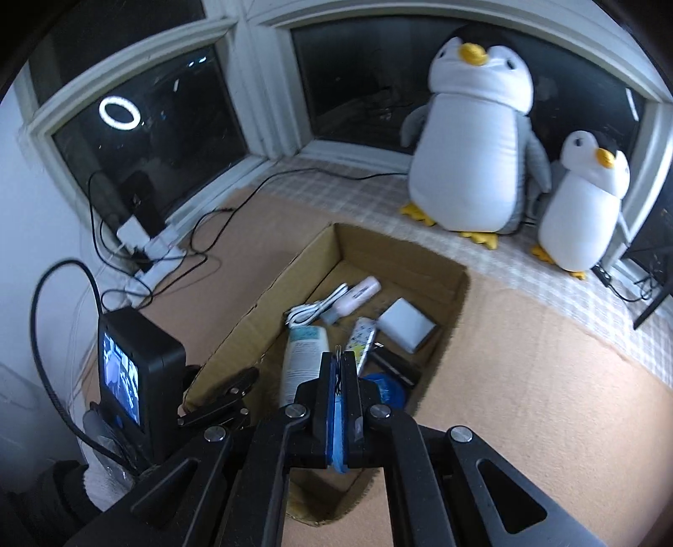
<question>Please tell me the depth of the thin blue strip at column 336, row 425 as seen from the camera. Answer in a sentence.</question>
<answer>It's 3.2 inches away.</answer>
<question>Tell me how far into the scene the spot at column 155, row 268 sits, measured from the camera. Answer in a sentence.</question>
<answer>I'd say 13.7 inches.</answer>
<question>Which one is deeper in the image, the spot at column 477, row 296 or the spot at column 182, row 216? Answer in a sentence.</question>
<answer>The spot at column 182, row 216 lies farther out.</answer>
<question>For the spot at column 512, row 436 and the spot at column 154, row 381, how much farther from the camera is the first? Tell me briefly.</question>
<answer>3.2 inches, approximately.</answer>
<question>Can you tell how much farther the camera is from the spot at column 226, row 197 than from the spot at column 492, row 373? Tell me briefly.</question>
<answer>About 9.6 inches further away.</answer>
